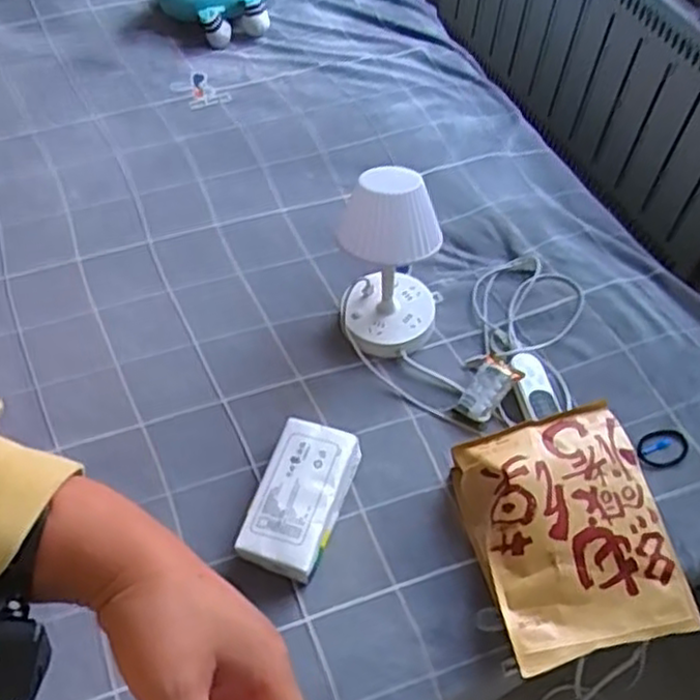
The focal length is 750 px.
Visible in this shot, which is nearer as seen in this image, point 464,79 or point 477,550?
point 477,550

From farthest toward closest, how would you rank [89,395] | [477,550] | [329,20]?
[329,20] > [89,395] > [477,550]

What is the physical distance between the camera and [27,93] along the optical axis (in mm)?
1336

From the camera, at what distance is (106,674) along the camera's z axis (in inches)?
31.60

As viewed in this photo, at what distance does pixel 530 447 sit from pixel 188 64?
984 millimetres

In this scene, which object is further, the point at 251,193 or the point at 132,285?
the point at 251,193

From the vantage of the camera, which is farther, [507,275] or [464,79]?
[464,79]

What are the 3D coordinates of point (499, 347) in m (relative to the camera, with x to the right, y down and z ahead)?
(0.205, -0.004, 1.028)

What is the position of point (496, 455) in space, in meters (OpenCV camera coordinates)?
(0.169, 0.121, 0.866)

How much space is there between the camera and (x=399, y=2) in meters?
1.603

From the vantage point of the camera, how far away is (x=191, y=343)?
1051mm

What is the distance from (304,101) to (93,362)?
2.065 ft

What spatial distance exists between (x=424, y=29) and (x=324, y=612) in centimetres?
118.8

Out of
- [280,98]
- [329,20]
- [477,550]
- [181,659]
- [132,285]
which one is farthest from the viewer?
[329,20]

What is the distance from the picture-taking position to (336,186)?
4.158 ft

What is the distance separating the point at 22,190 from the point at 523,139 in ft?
2.832

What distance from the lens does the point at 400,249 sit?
0.948 metres

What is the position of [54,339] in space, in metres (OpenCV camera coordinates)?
(-0.413, -0.015, 1.048)

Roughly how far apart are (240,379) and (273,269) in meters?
0.198

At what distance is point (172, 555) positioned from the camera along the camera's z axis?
13.81 inches

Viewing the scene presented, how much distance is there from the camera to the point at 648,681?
4.268 feet

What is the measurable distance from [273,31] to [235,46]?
0.084 m

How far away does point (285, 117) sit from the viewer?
131.9 cm
